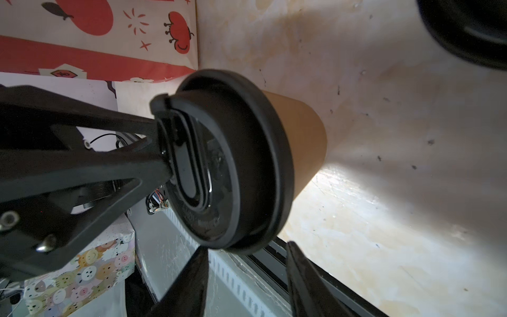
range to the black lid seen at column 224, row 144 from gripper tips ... 6.2 cm
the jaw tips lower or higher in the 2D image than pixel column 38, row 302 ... higher
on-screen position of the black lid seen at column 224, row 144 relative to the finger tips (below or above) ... above
